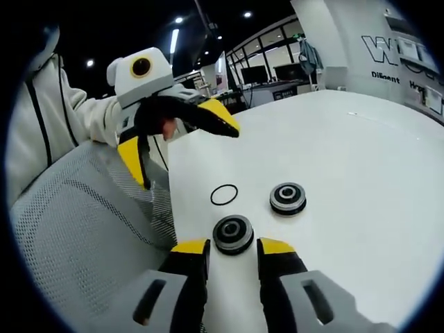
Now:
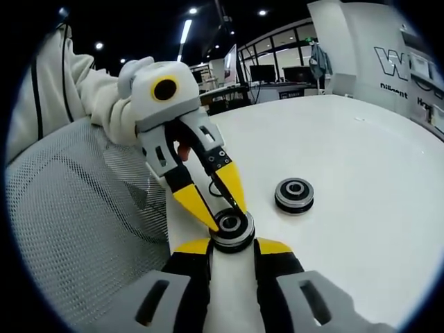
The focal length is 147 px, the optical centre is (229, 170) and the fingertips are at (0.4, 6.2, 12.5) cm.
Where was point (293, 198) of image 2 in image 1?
[286, 201]
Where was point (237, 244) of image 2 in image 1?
[238, 247]
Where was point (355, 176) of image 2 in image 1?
[348, 172]
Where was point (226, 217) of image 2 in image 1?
[227, 224]
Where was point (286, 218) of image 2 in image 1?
[281, 221]
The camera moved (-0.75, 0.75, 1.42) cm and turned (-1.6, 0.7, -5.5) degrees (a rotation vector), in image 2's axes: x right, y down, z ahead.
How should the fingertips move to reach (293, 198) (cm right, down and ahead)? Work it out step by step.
Same point in image 1: (286, 201)
Lens distortion: too large to triangulate
Depth ≈ 13.3 cm
Right of the camera ≈ 6.3 cm
Down from the camera ≈ 2.7 cm
From the fingertips = (right, down, depth) - fingertips = (6.3, 2.7, 13.3) - (0.4, 6.2, 12.5) = (5.9, -3.5, 0.8) cm
Between the fingers? no
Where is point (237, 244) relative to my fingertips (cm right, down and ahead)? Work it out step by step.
Same point in image 1: (238, 247)
Lens distortion: small
With the camera's turn undone = (238, 247) rotated by (1.6, -0.7, 5.5) degrees = (229, 242)
Shift in x = 229 - 237 = -8 px, too small to triangulate
Depth ≈ 11.0 cm
Right of the camera ≈ 0.6 cm
Down from the camera ≈ 6.1 cm
From the fingertips = (right, down, depth) - fingertips = (0.6, 6.1, 11.0) - (0.4, 6.2, 12.5) = (0.2, -0.1, -1.5) cm
Between the fingers? yes
